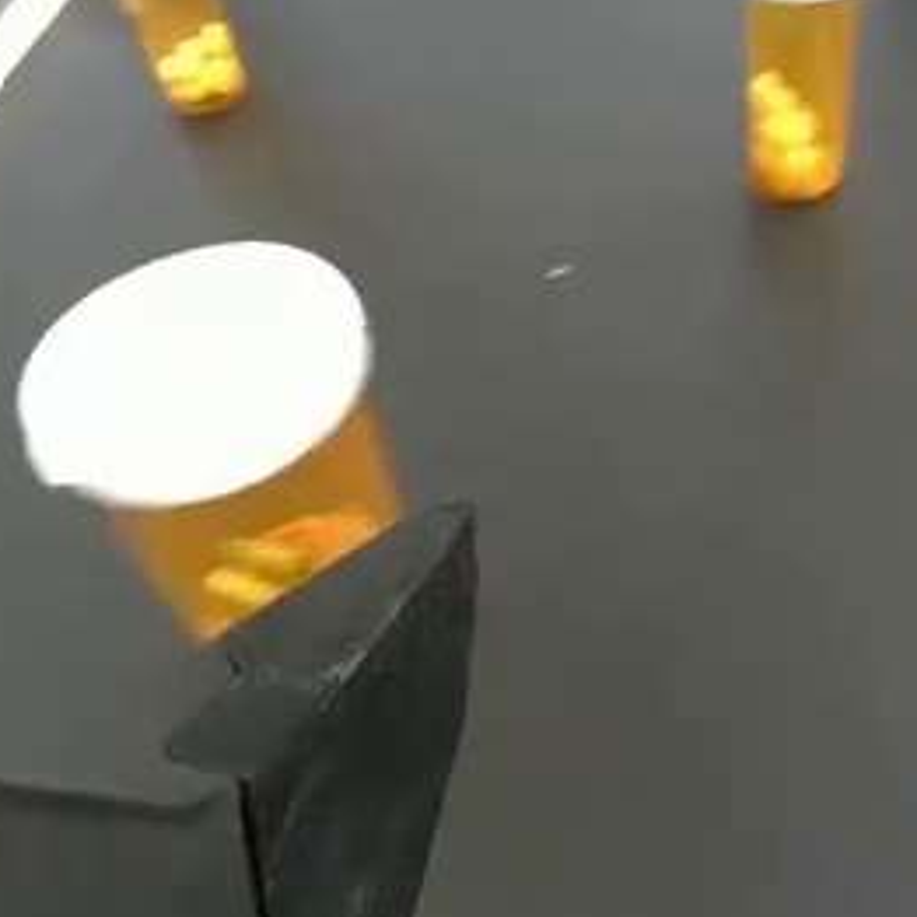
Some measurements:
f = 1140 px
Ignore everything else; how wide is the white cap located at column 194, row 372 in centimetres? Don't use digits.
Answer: Five centimetres.
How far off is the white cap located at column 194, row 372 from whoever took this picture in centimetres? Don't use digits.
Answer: Sixteen centimetres.
